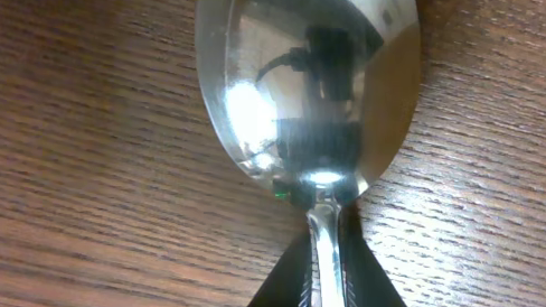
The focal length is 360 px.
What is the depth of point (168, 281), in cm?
10.2
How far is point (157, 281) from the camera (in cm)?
10.2
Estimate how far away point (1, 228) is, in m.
0.097
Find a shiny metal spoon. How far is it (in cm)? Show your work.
Pixel: (308, 44)
Endpoints: (213, 121), (410, 121)
Span in the image = 410 - 213 = 197 px
Actual span ≈ 4.1 cm
Depth = focal length · actual span / span in the image = 360 · 4.1 / 197 = 7.5 cm
